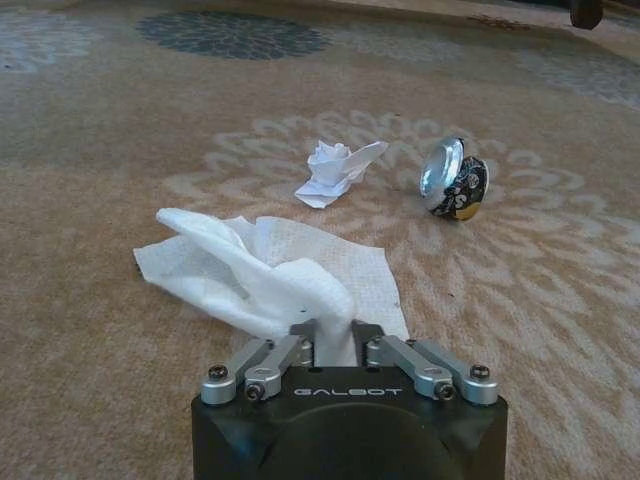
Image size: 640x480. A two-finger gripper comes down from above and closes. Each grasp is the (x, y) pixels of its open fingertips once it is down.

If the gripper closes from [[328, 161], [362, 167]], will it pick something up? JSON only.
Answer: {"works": false, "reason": "too_narrow"}

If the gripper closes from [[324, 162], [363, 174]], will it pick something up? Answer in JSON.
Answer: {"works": false, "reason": "too_narrow"}

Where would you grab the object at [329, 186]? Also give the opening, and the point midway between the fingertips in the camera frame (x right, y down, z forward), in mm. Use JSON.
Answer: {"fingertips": [[308, 149], [364, 193]], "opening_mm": 85, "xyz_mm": [18, -66, 356]}

